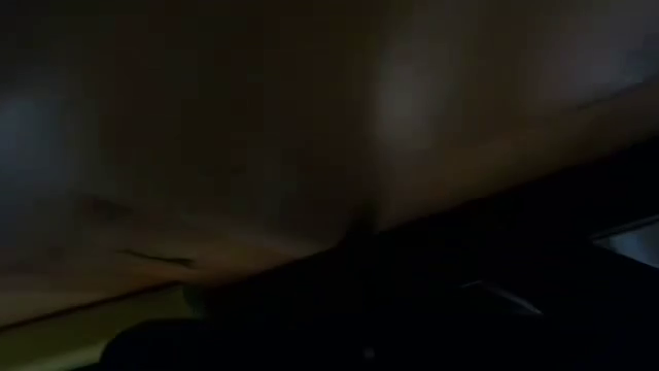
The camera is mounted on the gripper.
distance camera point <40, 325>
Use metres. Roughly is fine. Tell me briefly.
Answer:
Depth: 0.10 meters.
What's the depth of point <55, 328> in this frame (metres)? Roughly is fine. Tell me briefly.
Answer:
Roughly 0.10 meters.
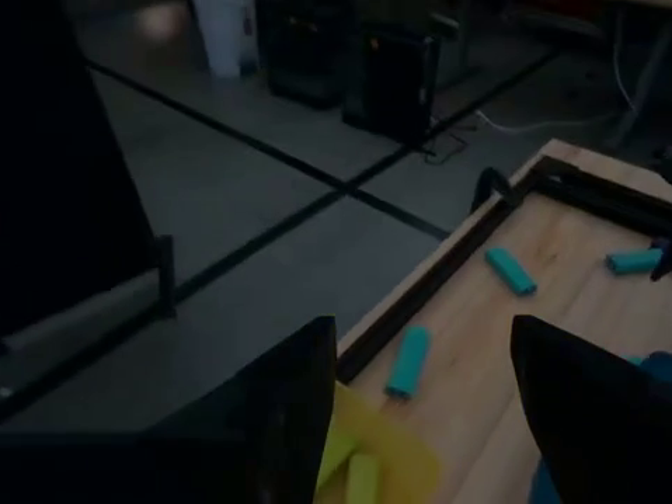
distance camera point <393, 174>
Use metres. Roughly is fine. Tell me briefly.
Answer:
Depth: 2.29 meters.
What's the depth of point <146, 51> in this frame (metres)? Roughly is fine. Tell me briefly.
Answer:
Roughly 3.68 meters.
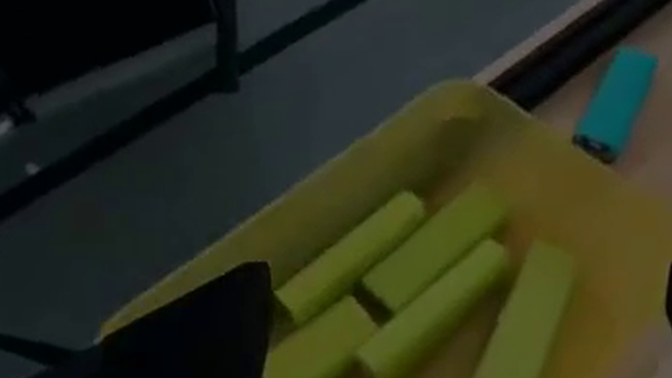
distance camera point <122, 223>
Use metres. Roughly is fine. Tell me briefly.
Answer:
Depth: 1.41 meters.
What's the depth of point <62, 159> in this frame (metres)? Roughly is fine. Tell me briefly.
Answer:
Roughly 1.55 meters.
